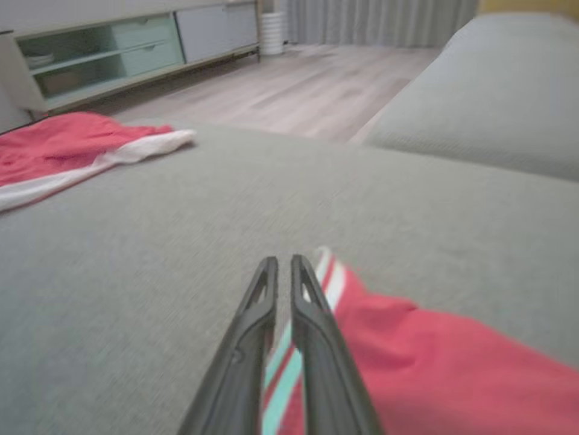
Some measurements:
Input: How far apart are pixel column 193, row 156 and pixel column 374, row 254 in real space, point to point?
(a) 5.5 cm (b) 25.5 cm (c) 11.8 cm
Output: (b)
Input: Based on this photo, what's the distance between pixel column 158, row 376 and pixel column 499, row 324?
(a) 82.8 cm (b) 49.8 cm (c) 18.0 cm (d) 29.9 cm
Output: (c)
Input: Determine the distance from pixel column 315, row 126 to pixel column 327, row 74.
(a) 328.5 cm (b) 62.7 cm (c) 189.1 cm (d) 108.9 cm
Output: (d)
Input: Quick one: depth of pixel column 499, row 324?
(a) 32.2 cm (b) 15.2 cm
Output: (b)
